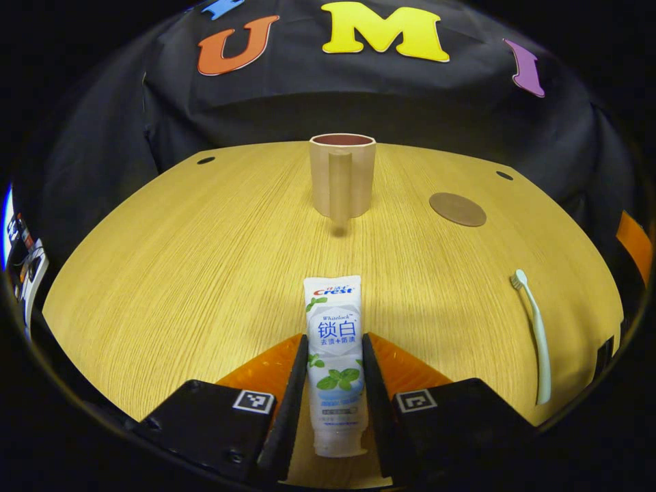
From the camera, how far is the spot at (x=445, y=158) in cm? 46 cm.
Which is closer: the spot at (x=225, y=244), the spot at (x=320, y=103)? The spot at (x=225, y=244), I think.
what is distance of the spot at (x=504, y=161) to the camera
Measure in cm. The depth is 47 cm.
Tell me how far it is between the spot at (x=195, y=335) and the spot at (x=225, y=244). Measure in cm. roughly 12 cm
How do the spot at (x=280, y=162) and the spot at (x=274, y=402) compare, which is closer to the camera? The spot at (x=274, y=402) is closer.
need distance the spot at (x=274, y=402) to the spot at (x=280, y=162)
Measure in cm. Approximately 46 cm.
